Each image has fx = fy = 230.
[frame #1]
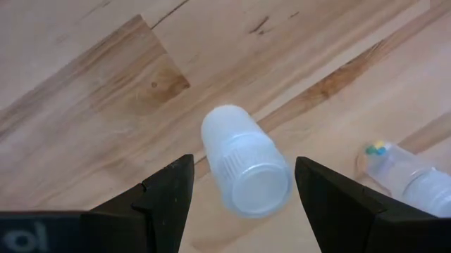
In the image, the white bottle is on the right.
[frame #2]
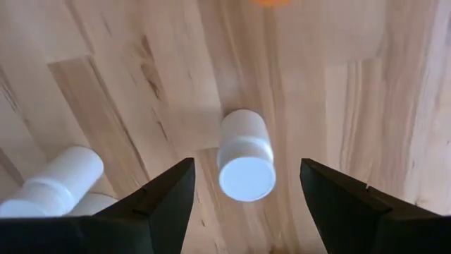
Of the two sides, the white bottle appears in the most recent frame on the left.
